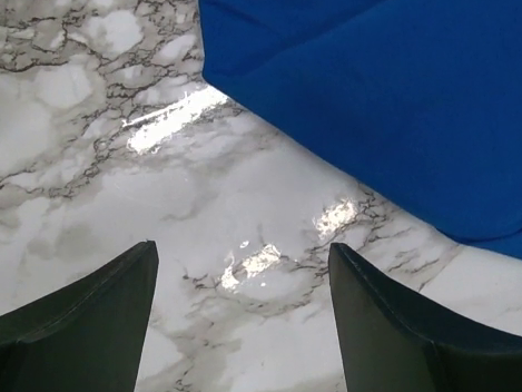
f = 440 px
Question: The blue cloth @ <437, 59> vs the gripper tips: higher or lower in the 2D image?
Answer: Higher

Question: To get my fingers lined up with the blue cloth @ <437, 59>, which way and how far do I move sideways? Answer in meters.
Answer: Right: 0.095 m

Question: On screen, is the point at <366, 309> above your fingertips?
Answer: No

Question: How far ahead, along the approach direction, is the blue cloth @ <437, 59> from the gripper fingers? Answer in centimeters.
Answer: 11.1 cm

